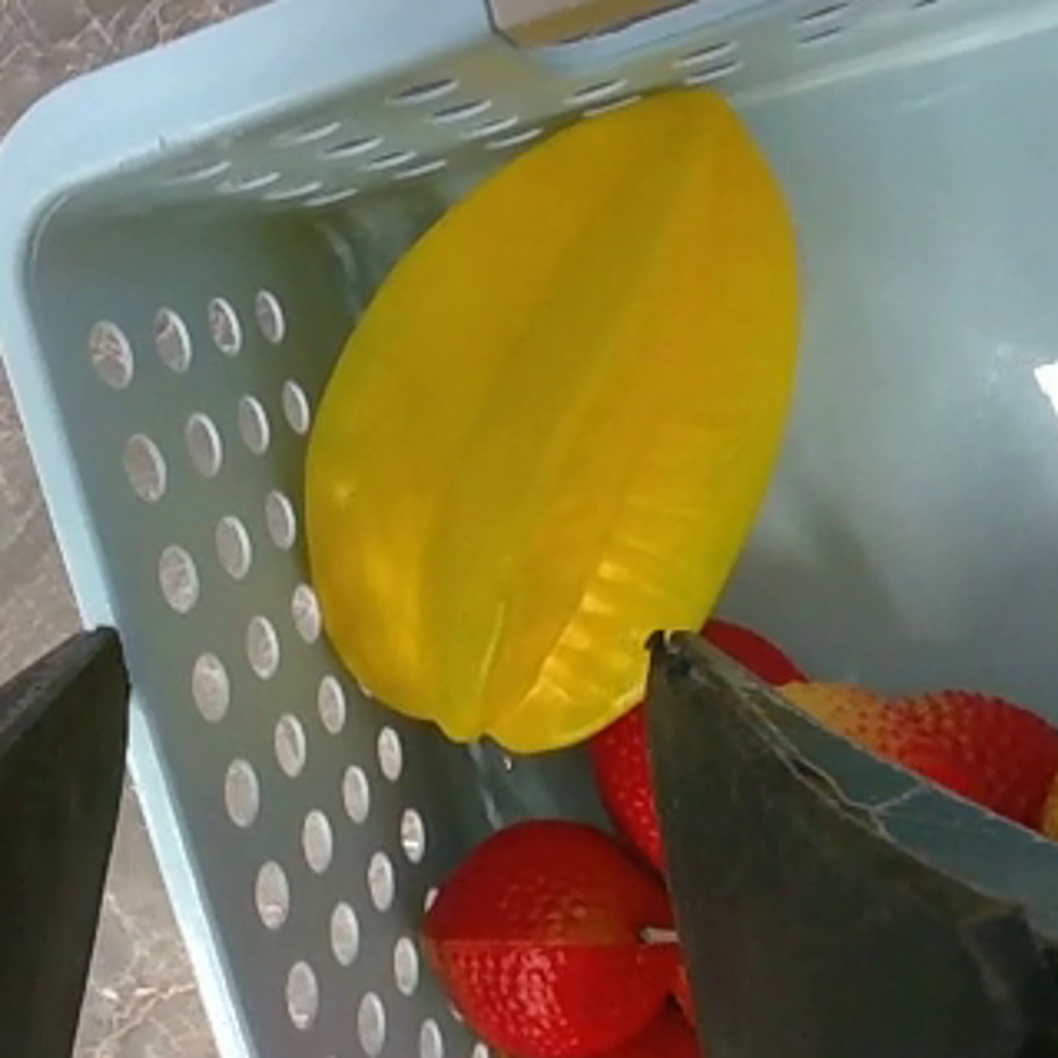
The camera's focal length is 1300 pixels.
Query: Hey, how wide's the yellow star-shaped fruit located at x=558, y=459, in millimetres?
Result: approx. 60 millimetres
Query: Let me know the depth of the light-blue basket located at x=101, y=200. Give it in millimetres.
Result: approx. 151 millimetres
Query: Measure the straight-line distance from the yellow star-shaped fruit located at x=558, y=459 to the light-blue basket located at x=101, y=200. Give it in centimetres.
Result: approx. 6.4 centimetres
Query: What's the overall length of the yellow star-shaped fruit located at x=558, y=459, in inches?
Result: approx. 3.7 inches
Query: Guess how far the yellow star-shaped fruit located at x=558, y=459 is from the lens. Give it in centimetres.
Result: approx. 16.6 centimetres
